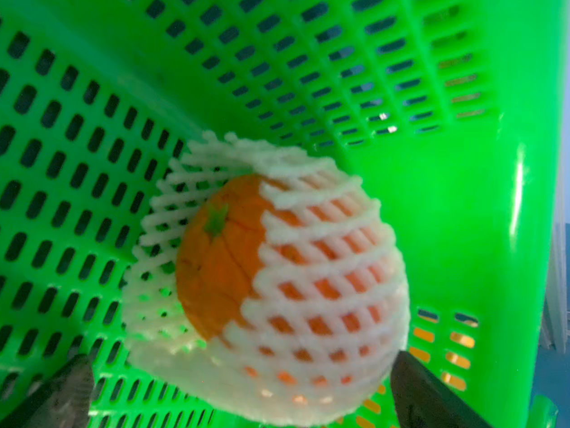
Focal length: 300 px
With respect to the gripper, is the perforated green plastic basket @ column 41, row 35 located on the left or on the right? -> Left.
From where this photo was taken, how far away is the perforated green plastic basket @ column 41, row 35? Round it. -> Roughly 8 cm.
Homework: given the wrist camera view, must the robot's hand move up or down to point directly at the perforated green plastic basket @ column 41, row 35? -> Up.
